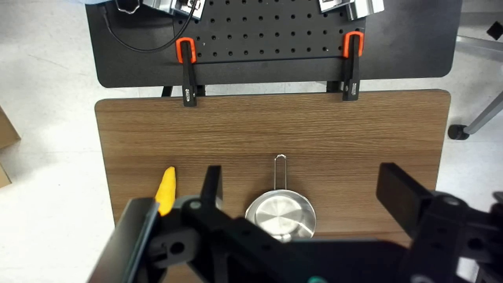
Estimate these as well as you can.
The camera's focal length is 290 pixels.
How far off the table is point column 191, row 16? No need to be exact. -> It's 0.02 metres up.
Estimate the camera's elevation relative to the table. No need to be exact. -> The camera is at 0.49 metres.
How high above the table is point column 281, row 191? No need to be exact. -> It's 0.02 metres up.
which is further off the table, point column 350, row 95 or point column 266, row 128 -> It's point column 350, row 95.
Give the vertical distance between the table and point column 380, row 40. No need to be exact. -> Its height is 0.00 metres.
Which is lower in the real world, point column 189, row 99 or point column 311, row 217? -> Point column 311, row 217 is lower.
